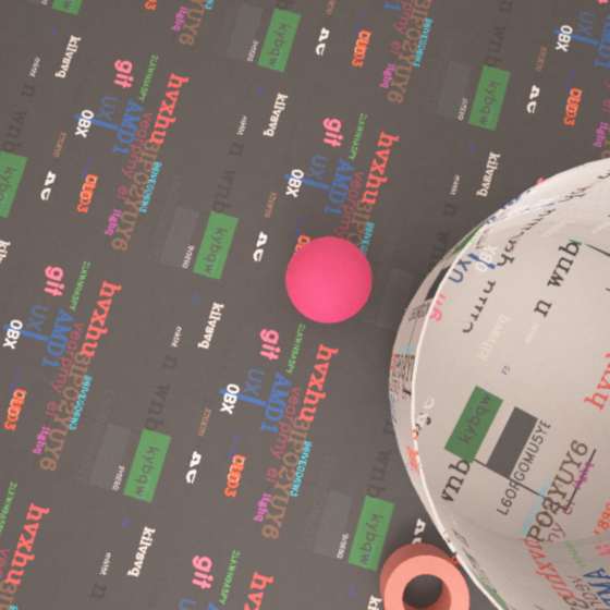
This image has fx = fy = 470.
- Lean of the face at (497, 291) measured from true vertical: 90 degrees
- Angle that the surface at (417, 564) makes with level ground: 0 degrees
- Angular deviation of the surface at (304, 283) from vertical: 52 degrees
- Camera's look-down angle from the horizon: 86 degrees
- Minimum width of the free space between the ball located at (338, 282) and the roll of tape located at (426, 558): 6.3in
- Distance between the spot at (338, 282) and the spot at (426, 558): 7.5in
